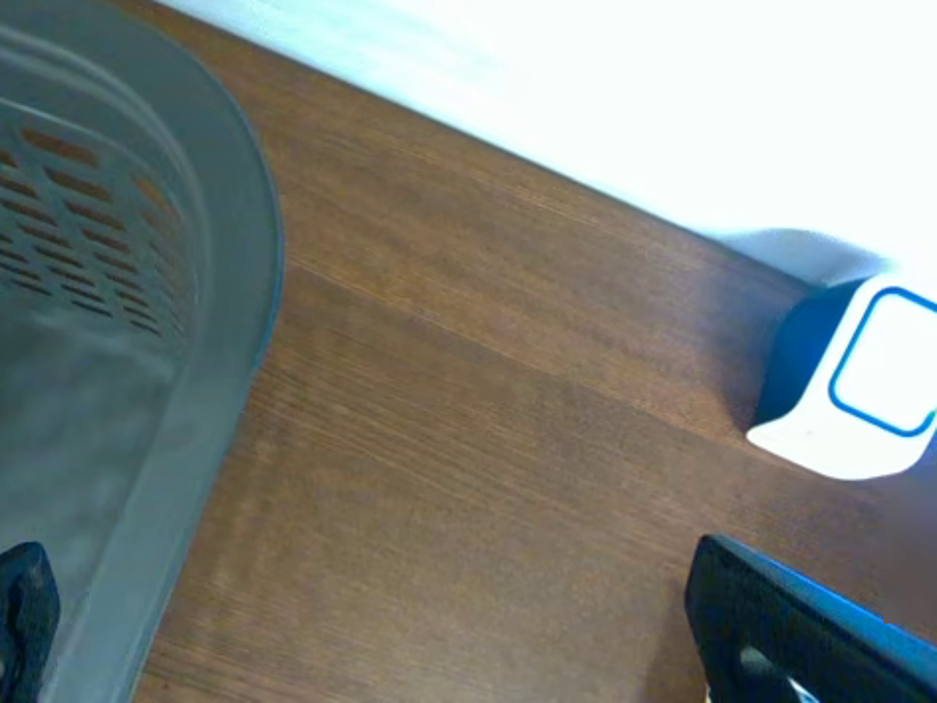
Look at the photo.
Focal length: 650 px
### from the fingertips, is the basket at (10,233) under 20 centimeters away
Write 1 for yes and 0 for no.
0

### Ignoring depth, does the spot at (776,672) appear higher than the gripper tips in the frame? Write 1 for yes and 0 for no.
0

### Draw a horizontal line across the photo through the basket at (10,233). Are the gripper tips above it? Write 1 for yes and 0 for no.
0

